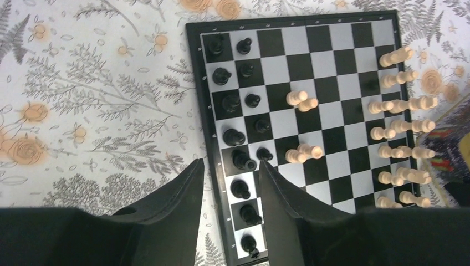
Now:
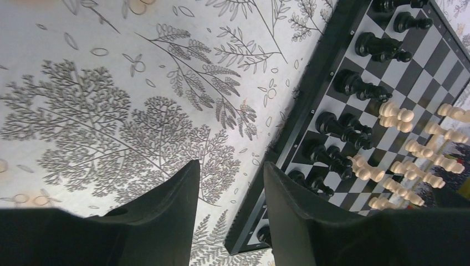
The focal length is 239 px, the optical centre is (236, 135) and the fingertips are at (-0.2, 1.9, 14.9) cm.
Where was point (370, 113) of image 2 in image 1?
[280, 110]
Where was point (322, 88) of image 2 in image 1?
[209, 118]
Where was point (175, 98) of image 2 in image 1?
[121, 171]
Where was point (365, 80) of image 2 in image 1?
[245, 94]
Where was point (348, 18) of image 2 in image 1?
[199, 72]
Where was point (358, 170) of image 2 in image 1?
[294, 156]
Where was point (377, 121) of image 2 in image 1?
[296, 110]
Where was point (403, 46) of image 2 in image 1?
[265, 55]
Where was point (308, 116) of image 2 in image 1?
[213, 140]
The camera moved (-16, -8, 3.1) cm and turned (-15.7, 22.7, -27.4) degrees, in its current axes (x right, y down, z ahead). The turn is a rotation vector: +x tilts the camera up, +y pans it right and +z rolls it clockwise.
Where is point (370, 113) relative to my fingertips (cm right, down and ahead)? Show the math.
Same point in image 1: (280, 110)
Lens distortion: small
Corrected for the turn = (280, 110) rotated by (15.7, -22.7, 27.4) degrees = (210, 44)
Shift in x = 210 − 370 = -160 px
Pixels from centre = 210 − 236 = -26 px
Depth = (focal length × move right − pixels from centre × move ahead) / shift = (239 × (-16) − (-26) × 3.1) / (-160) = (-3824 − (-80.6)) / (-160) = -3743.4 / (-160) = 23.4 cm
Right of the camera ≈ 13.3 cm
Down from the camera ≈ -2.2 cm
From the fingertips = (right, down, depth) − fingertips = (13.3, -2.2, 23.4) − (-0.2, 1.9, 14.9) = (13.5, -4.1, 8.5) cm
Between the fingers? no
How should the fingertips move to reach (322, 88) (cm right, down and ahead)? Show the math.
Same point in image 1: (209, 118)
Lens distortion: small
Corrected for the turn = (209, 118) rotated by (15.7, -22.7, 27.4) degrees = (132, 5)
Shift in x = 132 − 322 = -190 px
Pixels from centre = 132 − 236 = -104 px
Depth = (focal length × move right − pixels from centre × move ahead) / shift = (239 × (-16) − (-104) × 3.1) / (-190) = (-3824 − (-322.4)) / (-190) = -3501.6 / (-190) = 18.4 cm
Right of the camera = (x − centre x) × depth / focal length = (322 − 236) × 18.4 / 239 = 6.6 cm
Down from the camera = (y − centre y) × depth / focal length = (88 − 135) × 18.4 / 239 = -3.6 cm
From the fingertips = (right, down, depth) − fingertips = (6.6, -3.6, 18.4) − (-0.2, 1.9, 14.9) = (6.8, -5.5, 3.5) cm
Between the fingers? no
